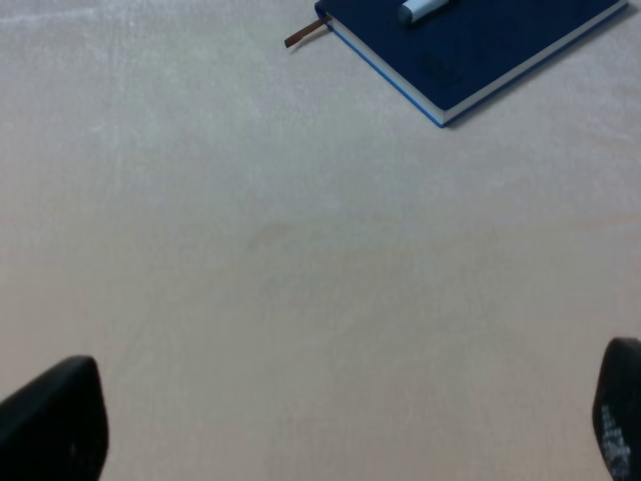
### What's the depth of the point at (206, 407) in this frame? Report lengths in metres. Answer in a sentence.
In this image, the depth of the point at (206, 407) is roughly 0.34 m.

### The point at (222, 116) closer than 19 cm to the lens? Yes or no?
no

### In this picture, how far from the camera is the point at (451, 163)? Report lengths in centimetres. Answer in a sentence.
The point at (451, 163) is at a depth of 42 cm.

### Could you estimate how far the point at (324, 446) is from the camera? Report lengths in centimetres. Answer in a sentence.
From the lens, the point at (324, 446) is about 33 cm away.

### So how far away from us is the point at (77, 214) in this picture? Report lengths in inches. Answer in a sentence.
The camera sees the point at (77, 214) at a depth of 16 in.

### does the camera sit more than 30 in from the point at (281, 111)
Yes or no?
no

